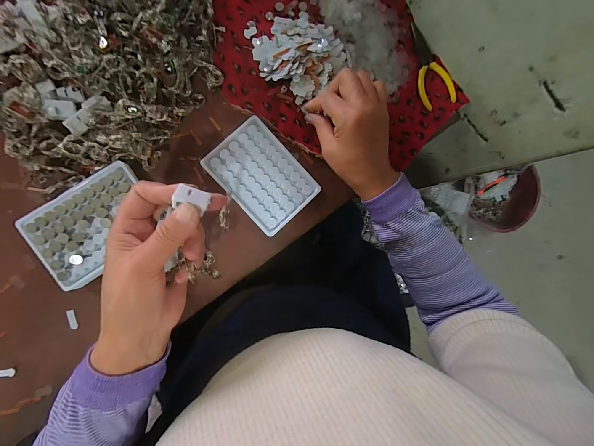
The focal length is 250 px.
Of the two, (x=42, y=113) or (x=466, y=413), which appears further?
(x=42, y=113)

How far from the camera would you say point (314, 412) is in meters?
0.20

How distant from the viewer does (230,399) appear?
0.751 ft

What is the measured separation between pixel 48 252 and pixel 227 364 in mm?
235

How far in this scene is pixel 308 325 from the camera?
1.193ft

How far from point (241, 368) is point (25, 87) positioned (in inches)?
15.13

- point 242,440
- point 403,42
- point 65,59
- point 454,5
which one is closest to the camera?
point 242,440

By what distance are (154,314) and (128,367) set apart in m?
0.05

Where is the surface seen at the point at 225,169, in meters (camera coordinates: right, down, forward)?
(-0.092, -0.068, 0.318)

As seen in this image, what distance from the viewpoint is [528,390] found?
19.8cm

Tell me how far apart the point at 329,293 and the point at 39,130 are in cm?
41.6

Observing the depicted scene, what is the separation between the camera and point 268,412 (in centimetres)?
20.9

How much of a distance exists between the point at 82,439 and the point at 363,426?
0.745 feet

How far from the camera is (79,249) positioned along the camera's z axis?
11.07 inches

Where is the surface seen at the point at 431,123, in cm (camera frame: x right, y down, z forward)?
(19.1, -14.1, 35.4)

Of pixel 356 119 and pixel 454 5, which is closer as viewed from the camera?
pixel 356 119

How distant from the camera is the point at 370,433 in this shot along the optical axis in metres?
0.18

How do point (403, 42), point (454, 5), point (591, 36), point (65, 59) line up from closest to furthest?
point (591, 36)
point (65, 59)
point (454, 5)
point (403, 42)

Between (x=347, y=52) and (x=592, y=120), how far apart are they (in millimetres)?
285

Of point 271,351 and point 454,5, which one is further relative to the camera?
point 454,5

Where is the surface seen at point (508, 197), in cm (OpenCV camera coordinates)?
(101.4, -12.0, 119.4)

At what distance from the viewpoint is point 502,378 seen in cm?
20.9

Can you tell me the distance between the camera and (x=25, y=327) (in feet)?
0.97
